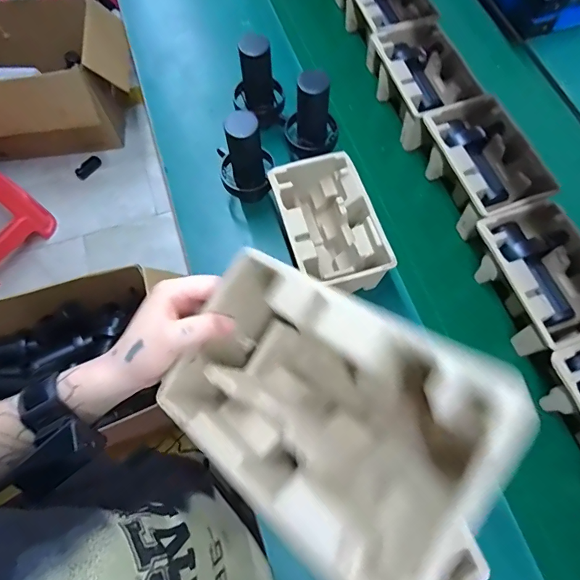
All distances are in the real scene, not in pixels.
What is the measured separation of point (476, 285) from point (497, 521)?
38.1cm

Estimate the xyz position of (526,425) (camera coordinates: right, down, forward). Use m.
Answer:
(0.119, 0.068, 0.210)

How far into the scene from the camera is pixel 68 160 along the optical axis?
1.73 m

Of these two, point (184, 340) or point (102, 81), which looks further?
point (102, 81)

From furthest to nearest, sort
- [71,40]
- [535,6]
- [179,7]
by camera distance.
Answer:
[71,40] > [179,7] > [535,6]

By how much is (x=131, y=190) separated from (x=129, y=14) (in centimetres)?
73.6

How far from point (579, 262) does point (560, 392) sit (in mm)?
204

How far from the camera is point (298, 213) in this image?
2.134 ft

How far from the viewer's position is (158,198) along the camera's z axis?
5.435ft

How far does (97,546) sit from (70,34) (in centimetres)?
208.0

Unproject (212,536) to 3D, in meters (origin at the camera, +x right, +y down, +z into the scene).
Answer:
(-0.065, 0.206, 0.350)

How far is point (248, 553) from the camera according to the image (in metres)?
0.42

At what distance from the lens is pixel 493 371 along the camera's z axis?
22.2 cm

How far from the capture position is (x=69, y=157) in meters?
1.72

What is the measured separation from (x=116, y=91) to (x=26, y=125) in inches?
13.80

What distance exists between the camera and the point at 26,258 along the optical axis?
1632mm

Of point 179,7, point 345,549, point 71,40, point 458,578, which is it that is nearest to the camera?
point 345,549

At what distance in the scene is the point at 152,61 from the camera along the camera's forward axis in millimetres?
1026

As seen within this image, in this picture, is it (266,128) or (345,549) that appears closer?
(345,549)

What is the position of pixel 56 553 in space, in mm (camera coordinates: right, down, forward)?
(-120, 136, 216)

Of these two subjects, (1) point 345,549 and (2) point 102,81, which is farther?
(2) point 102,81

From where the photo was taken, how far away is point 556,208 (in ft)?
2.17

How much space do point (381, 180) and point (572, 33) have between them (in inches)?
22.82
